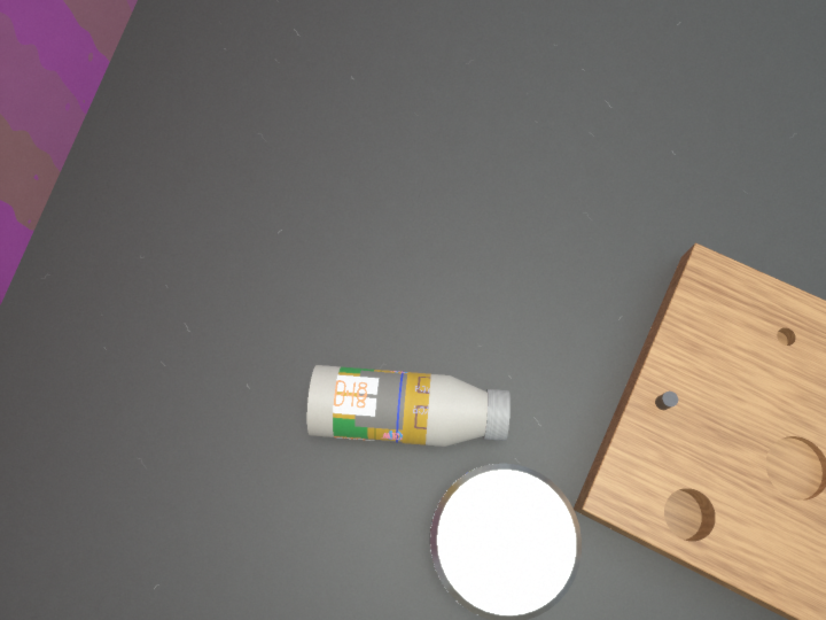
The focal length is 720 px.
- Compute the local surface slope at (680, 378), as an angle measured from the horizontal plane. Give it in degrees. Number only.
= 0
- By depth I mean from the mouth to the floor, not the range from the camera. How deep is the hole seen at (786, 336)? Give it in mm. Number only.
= 10
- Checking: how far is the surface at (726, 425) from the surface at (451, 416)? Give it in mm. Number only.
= 164
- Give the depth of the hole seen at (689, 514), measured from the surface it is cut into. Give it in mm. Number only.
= 21
